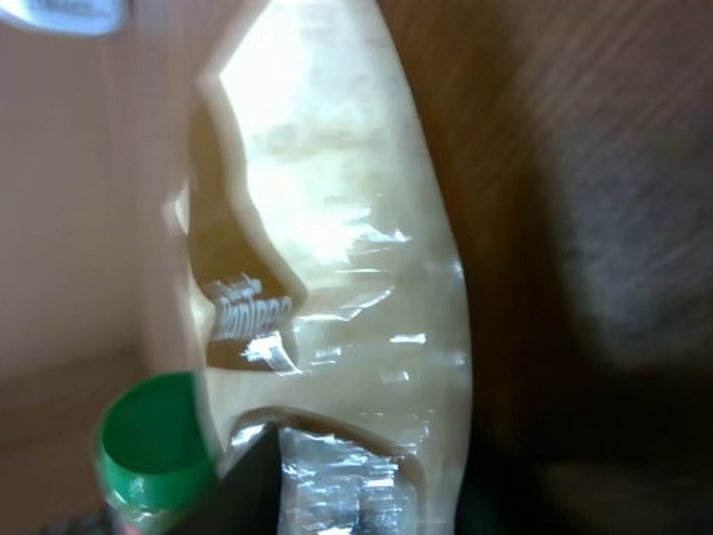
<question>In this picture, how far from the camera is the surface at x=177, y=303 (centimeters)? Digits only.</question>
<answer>38.0</answer>
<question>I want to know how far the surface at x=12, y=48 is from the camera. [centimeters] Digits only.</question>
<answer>41.8</answer>
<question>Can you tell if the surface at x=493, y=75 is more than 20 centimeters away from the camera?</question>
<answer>Nope</answer>
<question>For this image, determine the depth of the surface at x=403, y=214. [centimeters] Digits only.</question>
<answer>8.5</answer>
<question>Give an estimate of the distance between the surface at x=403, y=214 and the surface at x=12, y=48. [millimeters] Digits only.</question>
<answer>486</answer>
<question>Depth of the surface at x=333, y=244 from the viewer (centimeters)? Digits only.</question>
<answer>9.1</answer>
